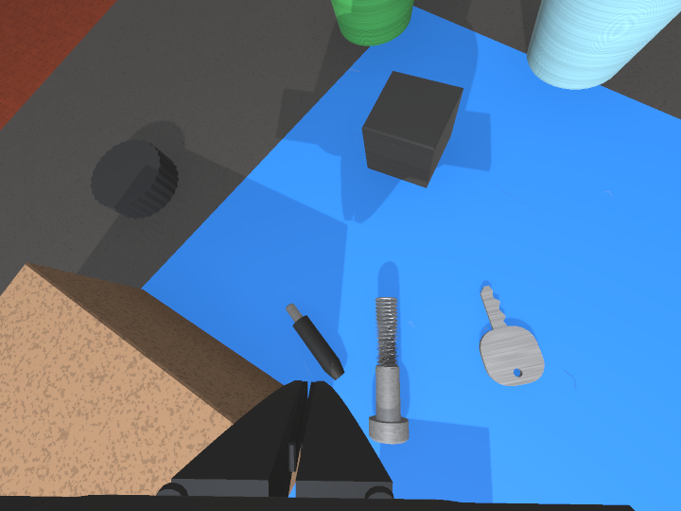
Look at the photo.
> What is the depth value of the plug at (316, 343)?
6 inches.
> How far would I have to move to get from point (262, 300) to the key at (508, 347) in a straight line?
5 inches.
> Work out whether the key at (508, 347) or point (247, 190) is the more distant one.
Point (247, 190).
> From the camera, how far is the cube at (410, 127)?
6 inches.
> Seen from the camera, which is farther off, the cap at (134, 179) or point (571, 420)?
The cap at (134, 179).
